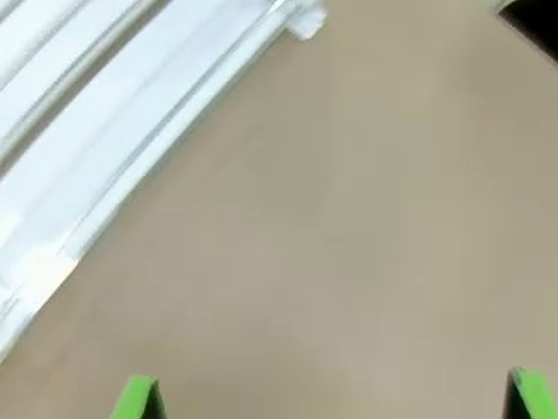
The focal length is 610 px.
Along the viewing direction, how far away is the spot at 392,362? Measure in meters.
0.358
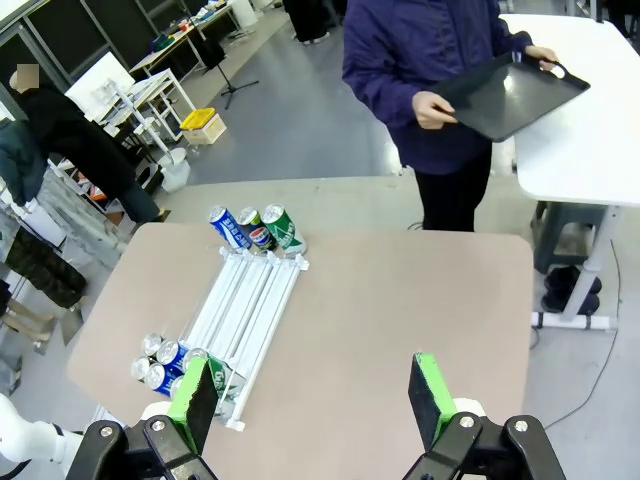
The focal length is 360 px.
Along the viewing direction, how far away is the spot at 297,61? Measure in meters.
3.759
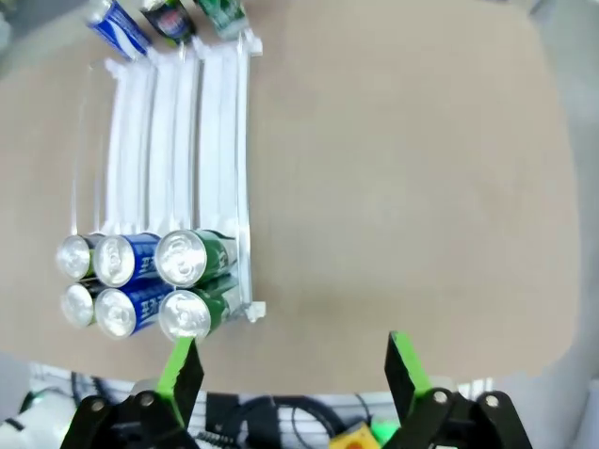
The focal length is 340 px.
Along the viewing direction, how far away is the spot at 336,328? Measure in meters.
0.420
